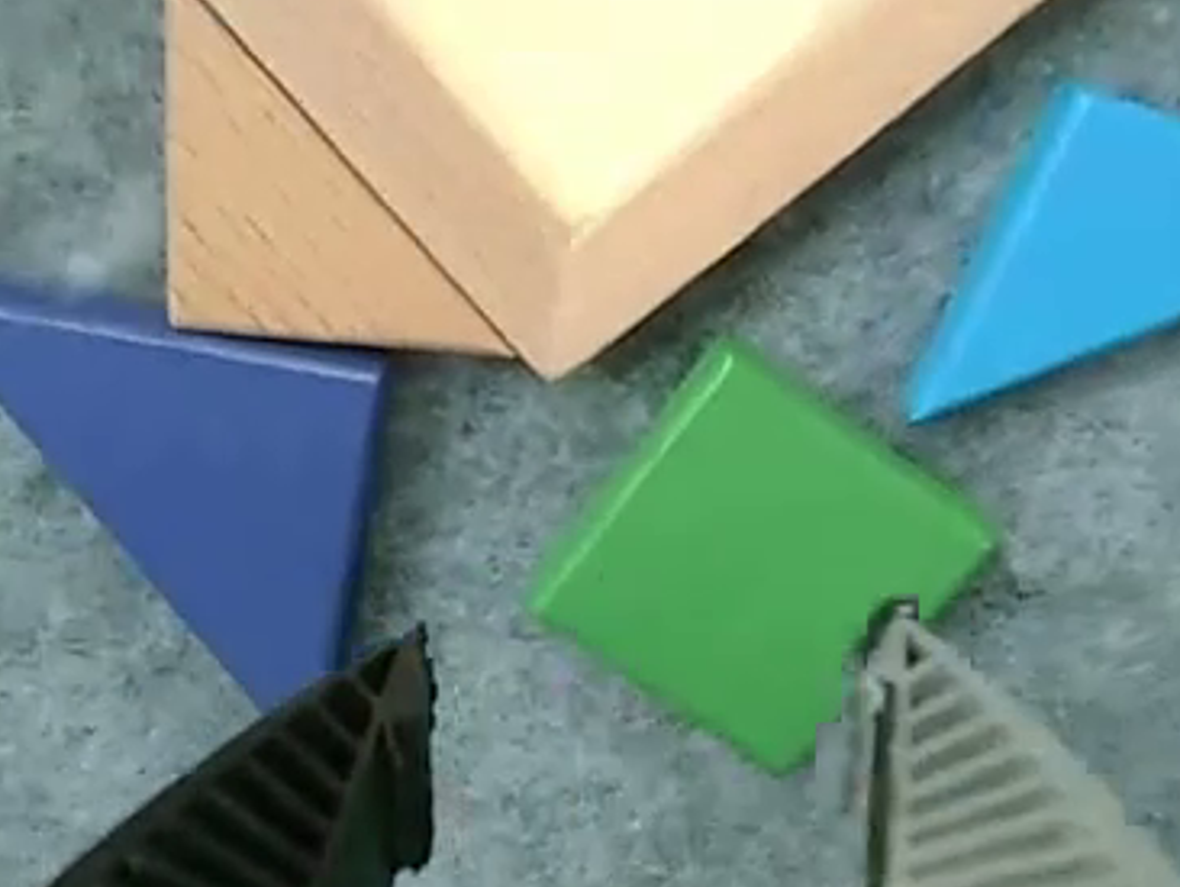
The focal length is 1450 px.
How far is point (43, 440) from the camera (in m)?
0.15
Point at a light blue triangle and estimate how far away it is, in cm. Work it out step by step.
Position in the image: (1139, 220)
Opposite edges: (1075, 89), (1166, 324)
Span in pixels = sqrt((1166 - 1075)^2 + (324 - 89)^2) = 252 px
True span ≈ 2.3 cm
Distance from the camera = focal length * true span / span in pixels = 1450 * 2.3 / 252 = 13.2 cm
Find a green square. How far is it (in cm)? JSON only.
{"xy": [723, 569], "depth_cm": 14.5}
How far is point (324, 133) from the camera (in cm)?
13.5
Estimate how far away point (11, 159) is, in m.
0.15
